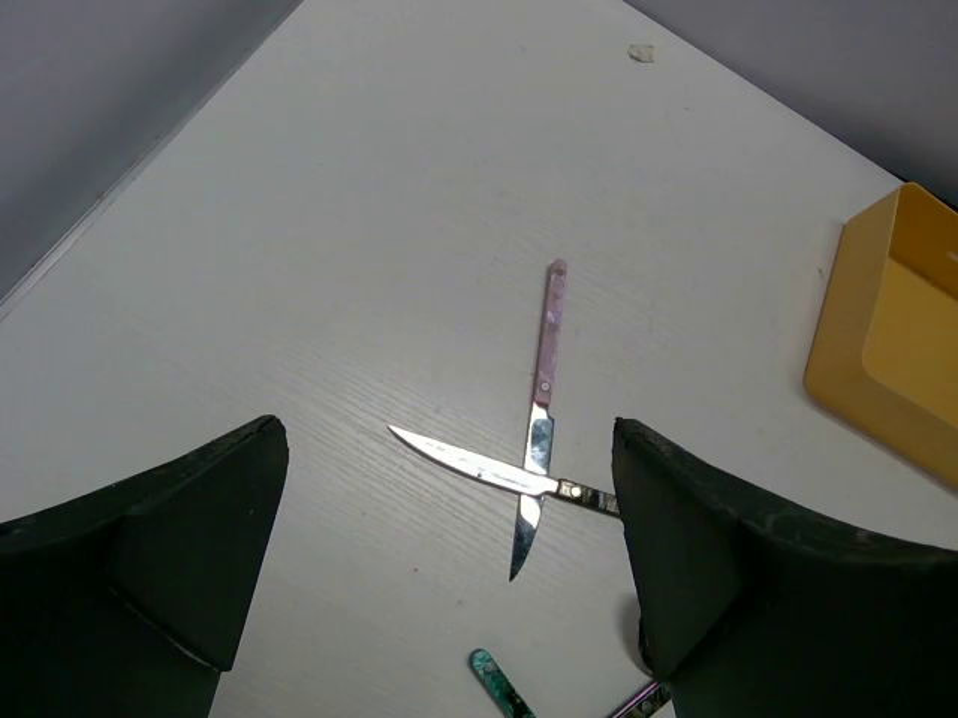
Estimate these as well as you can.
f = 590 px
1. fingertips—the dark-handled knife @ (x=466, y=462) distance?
24.6 cm
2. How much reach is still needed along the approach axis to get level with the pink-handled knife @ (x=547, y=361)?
19.0 cm
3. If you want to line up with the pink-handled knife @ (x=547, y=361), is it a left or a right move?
right
